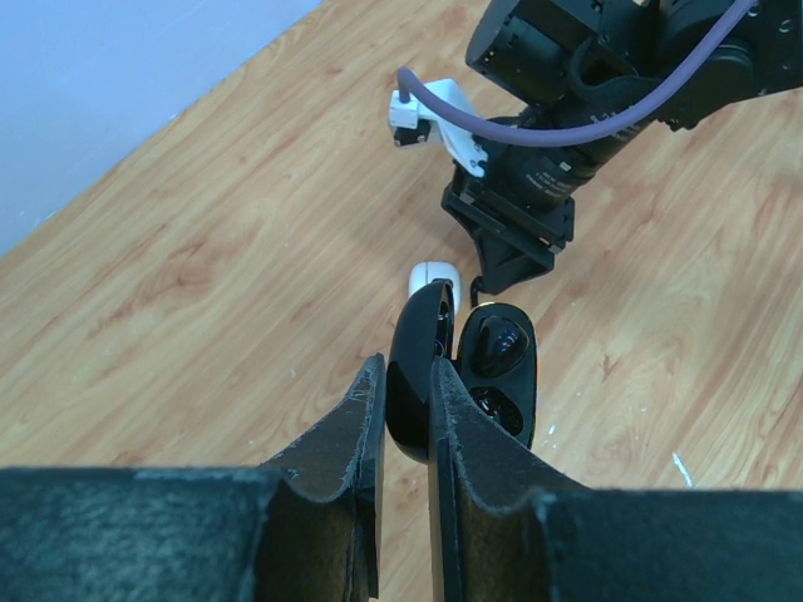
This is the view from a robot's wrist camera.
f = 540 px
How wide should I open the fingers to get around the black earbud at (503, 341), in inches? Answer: ~0.5 in
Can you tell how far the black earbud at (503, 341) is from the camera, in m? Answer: ~0.156 m
